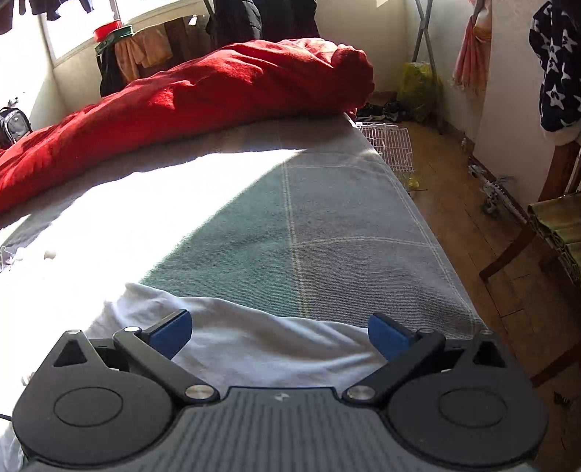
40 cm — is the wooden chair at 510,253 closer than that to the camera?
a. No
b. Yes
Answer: a
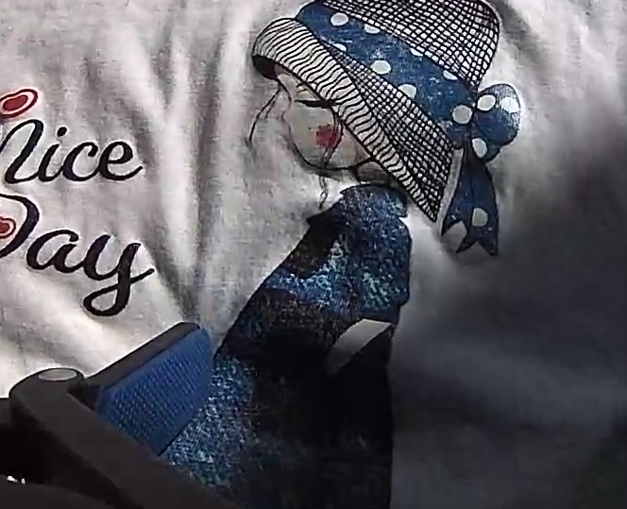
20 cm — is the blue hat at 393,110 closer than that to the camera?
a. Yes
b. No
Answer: a
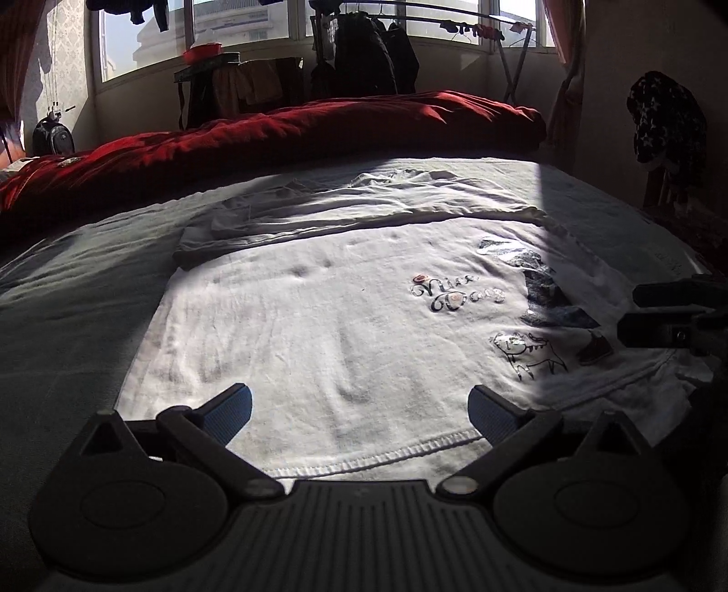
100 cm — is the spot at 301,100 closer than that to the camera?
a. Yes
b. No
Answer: b
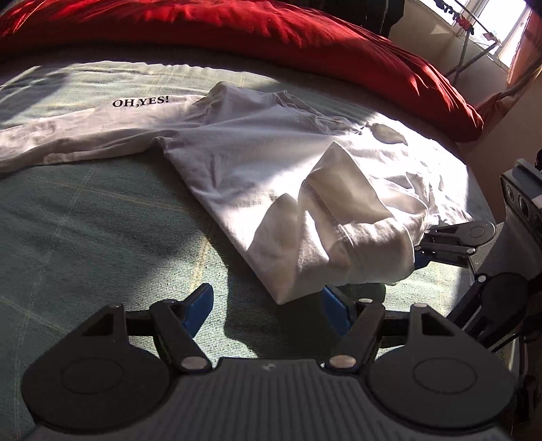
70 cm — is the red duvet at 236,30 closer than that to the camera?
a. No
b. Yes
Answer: b
